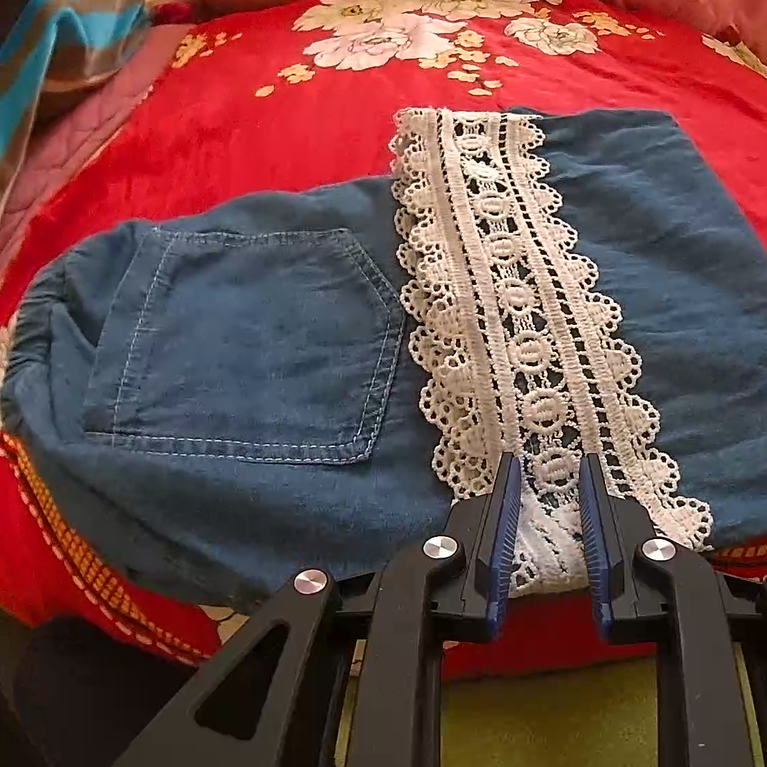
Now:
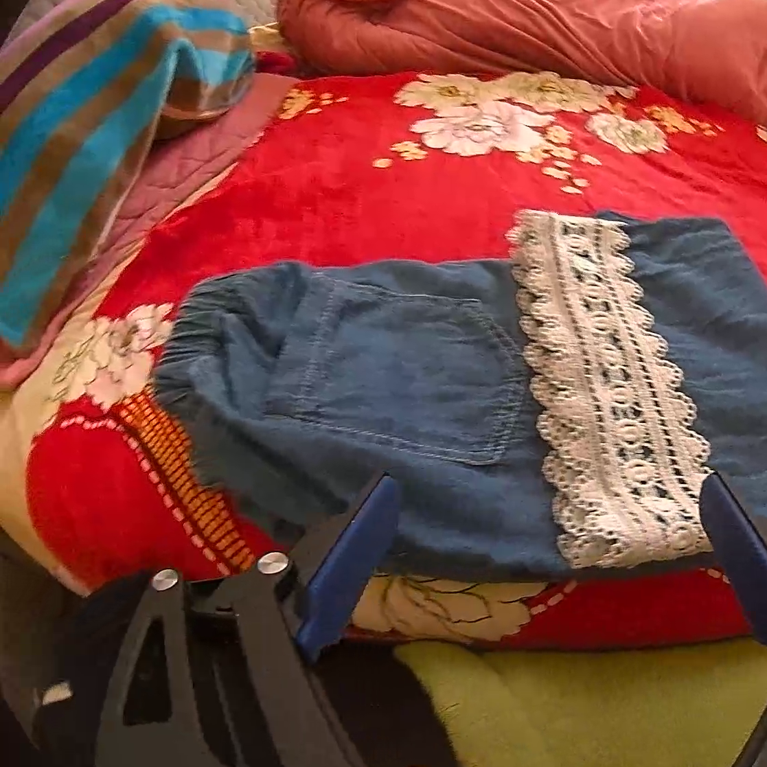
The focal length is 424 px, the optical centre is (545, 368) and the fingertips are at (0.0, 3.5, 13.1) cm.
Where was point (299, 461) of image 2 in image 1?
[117, 493]
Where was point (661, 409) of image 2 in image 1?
[591, 367]
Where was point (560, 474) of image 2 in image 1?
[453, 471]
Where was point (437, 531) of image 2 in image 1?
[293, 566]
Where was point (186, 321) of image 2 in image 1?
[24, 322]
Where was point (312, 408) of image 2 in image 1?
[130, 415]
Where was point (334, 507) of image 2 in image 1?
[169, 549]
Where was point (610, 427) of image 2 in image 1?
[513, 407]
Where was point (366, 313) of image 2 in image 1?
[207, 268]
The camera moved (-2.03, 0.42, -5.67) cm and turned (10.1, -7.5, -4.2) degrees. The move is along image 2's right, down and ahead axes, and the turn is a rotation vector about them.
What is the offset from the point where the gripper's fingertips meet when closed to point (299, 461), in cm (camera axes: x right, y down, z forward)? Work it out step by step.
Match in image 1: (117, 493)
Lens distortion: too large to triangulate
Depth ≈ 12.8 cm
Right of the camera ≈ -8.6 cm
Down from the camera ≈ 3.2 cm
From the fingertips = (right, down, depth) - fingertips = (-8.6, 3.2, 12.8) - (0.0, 3.5, 13.1) = (-8.6, -0.3, -0.3) cm
Would the fingertips close on that exact spot? no
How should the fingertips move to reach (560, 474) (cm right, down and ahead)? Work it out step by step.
Match in image 1: (453, 471)
Lens distortion: small
With the camera's turn undone = (453, 471) rotated by (-10.1, 7.5, 4.2) degrees = (496, 546)
Shift in y = 546 - 474 = 72 px
Pixels from centre = 546 - 368 = 178 px
Depth = (focal length · move down - pixels from centre · move ahead) / shift = (424 · 0.42 - 178 · (-5.67)) / 72 = (178.08 - (-1009.26)) / 72 = 1187.34 / 72 = 16.5 cm
Right of the camera = (x - centre x) · depth / focal length = (560 - 545) · 16.5 / 424 = 0.6 cm
Down from the camera = (y - centre y) · depth / focal length = (474 - 368) · 16.5 / 424 = 4.1 cm
From the fingertips = (right, down, depth) - fingertips = (0.6, 4.1, 16.5) - (0.0, 3.5, 13.1) = (0.6, 0.6, 3.4) cm
Would the fingertips close on that exact spot? no
